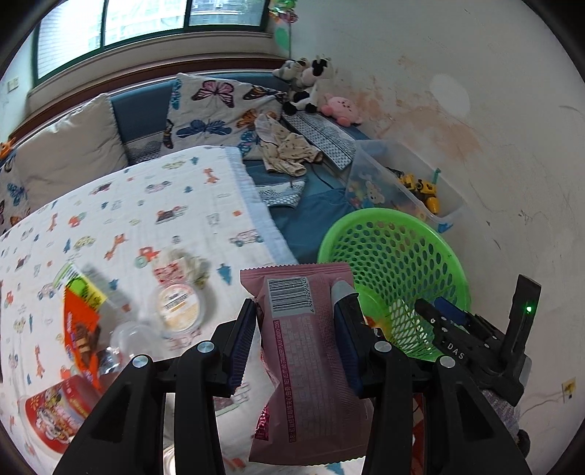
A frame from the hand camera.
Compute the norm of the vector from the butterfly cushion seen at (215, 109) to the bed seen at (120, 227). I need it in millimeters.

851

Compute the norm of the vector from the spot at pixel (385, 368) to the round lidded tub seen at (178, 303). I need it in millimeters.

226

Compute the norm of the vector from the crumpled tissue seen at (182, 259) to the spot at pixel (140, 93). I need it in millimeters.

1066

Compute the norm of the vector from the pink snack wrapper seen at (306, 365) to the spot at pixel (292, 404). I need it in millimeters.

20

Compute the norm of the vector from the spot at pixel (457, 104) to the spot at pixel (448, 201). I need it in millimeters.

408

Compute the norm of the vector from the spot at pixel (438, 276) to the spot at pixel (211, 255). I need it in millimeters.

396

